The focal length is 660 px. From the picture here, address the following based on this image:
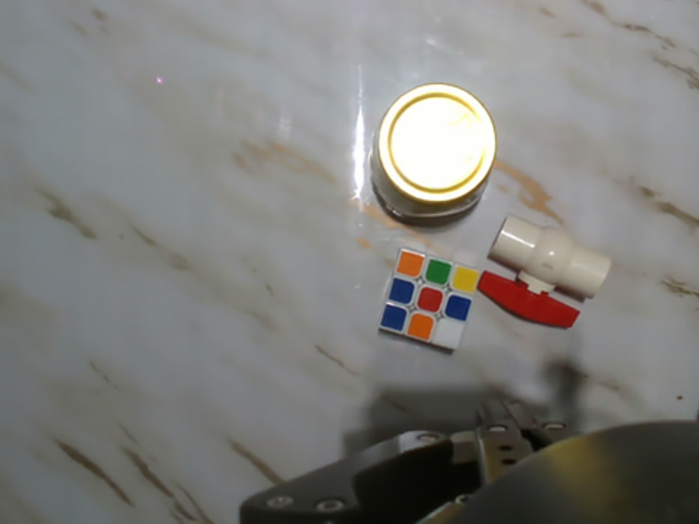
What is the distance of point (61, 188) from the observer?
0.492m

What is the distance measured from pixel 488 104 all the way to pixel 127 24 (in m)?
0.267

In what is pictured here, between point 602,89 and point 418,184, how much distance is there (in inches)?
7.00

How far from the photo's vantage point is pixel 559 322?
1.510 ft

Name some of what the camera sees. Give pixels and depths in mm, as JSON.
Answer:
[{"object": "gold-lidded jar", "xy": [434, 146], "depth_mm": 391}, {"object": "colour cube", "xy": [427, 297], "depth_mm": 423}]

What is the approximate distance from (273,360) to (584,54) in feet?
1.036

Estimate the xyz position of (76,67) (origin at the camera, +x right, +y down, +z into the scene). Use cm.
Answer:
(-19.6, -14.0, 49.1)

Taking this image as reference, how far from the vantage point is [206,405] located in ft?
1.597

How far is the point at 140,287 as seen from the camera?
19.27 inches

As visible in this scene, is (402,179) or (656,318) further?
(656,318)

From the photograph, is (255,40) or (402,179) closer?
(402,179)

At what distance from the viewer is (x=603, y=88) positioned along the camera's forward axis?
0.467 metres

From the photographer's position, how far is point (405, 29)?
1.560ft

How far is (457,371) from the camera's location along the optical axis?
476 millimetres

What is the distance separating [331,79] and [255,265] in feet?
0.478

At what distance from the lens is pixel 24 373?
1.625 ft

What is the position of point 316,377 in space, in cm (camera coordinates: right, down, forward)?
(-2.4, 8.4, 48.2)
